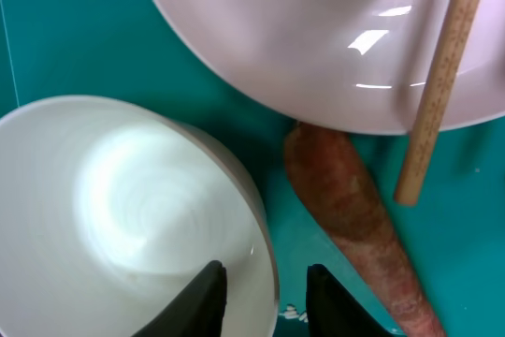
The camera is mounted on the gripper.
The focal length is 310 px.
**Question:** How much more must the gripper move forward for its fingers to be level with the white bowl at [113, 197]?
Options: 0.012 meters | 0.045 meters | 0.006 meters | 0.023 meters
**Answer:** 0.045 meters

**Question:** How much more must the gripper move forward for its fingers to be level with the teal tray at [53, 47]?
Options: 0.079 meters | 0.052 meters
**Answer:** 0.079 meters

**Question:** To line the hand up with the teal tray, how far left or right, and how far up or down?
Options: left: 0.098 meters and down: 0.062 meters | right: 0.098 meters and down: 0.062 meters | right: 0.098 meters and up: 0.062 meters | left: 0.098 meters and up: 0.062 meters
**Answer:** left: 0.098 meters and up: 0.062 meters

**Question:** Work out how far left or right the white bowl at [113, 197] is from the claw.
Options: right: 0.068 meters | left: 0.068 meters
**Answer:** left: 0.068 meters

